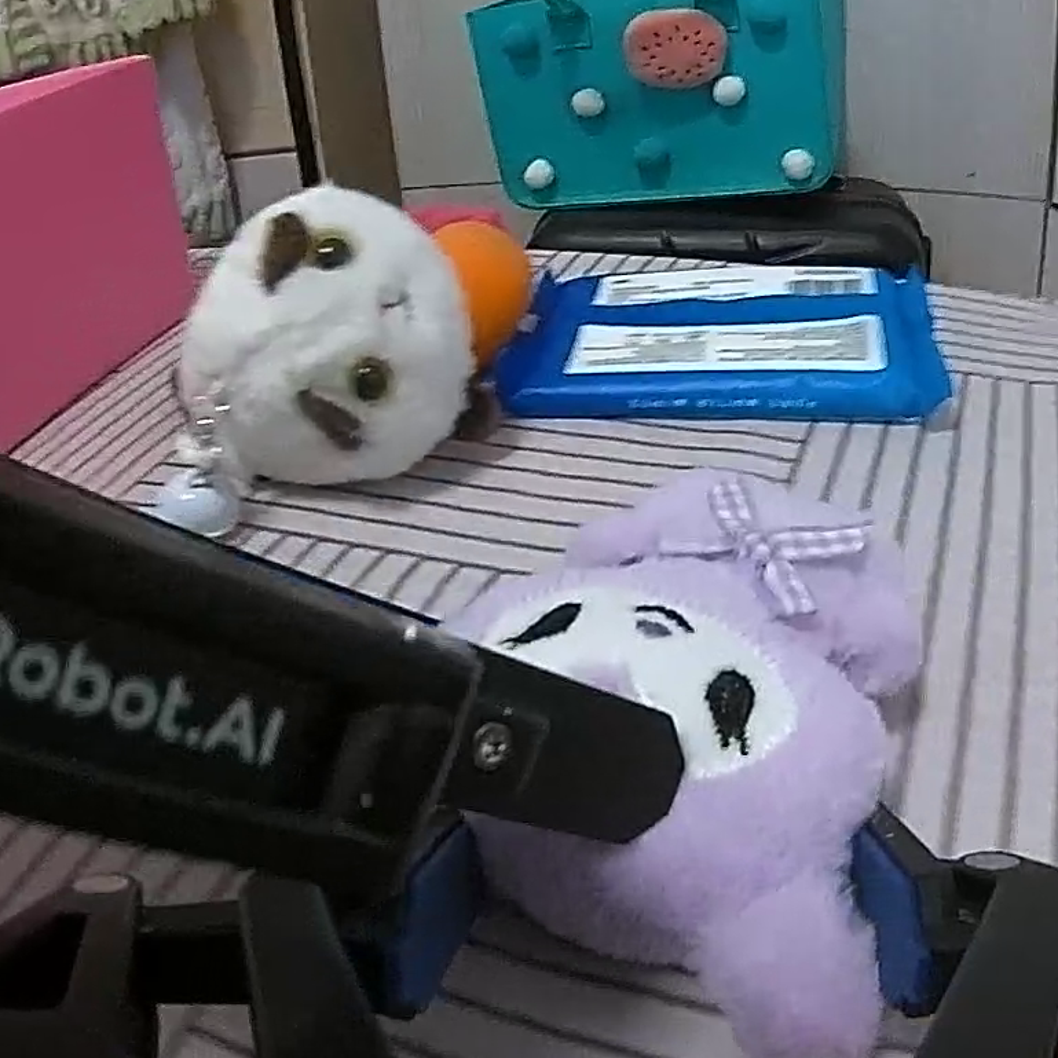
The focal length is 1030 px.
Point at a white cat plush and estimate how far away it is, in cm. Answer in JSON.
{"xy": [325, 361], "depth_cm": 22.7}
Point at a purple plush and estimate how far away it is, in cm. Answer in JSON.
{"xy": [753, 610], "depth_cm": 15.6}
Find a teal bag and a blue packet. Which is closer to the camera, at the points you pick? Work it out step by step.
Teal bag: pixel (669, 81), depth ≈ 77.4 cm
Blue packet: pixel (716, 343), depth ≈ 29.8 cm
Compare the depths: 29.8 < 77.4
Closer: blue packet
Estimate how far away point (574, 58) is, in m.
0.796
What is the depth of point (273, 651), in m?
0.063
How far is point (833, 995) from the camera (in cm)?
12.3
